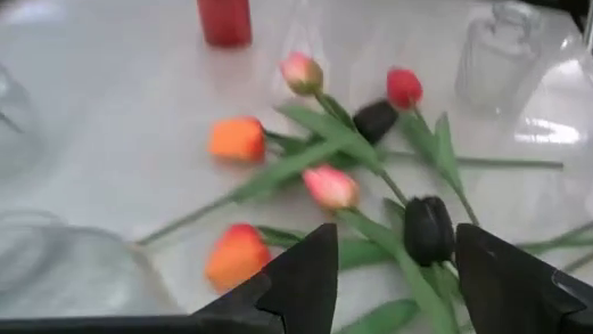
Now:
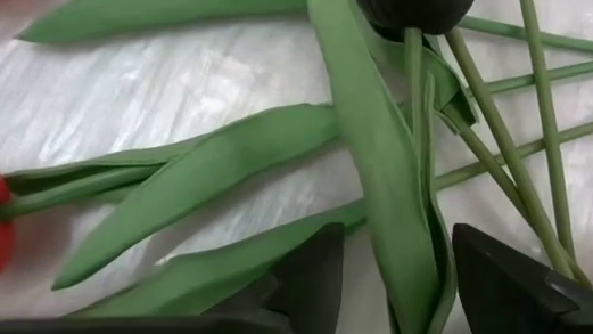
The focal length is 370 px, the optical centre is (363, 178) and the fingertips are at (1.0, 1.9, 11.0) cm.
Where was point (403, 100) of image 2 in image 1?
[438, 293]
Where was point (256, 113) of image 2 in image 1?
[369, 309]
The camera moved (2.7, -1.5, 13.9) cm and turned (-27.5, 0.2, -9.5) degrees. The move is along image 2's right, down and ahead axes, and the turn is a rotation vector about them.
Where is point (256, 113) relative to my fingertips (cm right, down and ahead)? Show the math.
In image 1: (369, 309)
Lens distortion: small
Without the rotation = (369, 309) rotated by (27.5, -0.2, 9.5) degrees = (361, 126)
Disparity in x = 361 - 256 = 105 px
Pixels from centre = 361 - 363 = -2 px
Depth = (focal length * move right - pixels from centre * move ahead) / disparity = (370 * 2.7 - (-2) * 13.9) / 105 = (999 - (-27.8)) / 105 = 1026.8 / 105 = 9.8 cm
Right of the camera = (x - centre x) * depth / focal length = (256 - 363) * 9.8 / 370 = -2.8 cm
Down from the camera = (y - centre y) * depth / focal length = (113 - 178) * 9.8 / 370 = -1.7 cm
From the fingertips = (right, down, depth) - fingertips = (-2.8, -1.7, 9.8) - (1.0, 1.9, 11.0) = (-3.8, -3.6, -1.2) cm
Between the fingers? no
